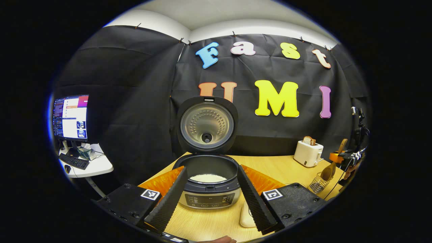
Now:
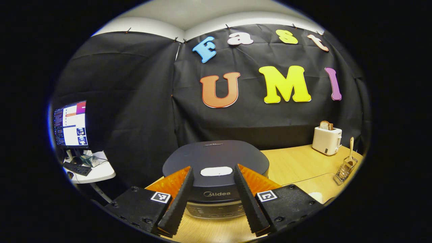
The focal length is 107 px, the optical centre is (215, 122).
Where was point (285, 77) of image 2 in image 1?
[278, 92]
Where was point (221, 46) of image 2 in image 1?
[224, 54]
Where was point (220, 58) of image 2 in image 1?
[220, 66]
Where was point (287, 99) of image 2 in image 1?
[276, 113]
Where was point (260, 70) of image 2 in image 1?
[255, 83]
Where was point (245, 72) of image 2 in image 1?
[241, 83]
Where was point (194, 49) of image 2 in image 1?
[197, 53]
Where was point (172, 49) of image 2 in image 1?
[176, 50]
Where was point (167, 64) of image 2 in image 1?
[169, 65]
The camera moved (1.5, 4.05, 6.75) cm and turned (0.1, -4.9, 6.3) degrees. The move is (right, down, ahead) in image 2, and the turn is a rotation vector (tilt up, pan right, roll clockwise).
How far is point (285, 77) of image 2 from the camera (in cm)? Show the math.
Match in image 1: (278, 92)
Lens distortion: too large to triangulate
Estimated depth ≈ 50.6 cm
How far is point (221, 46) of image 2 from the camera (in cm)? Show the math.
Match in image 1: (224, 54)
Lens distortion: too large to triangulate
Estimated depth ≈ 66.6 cm
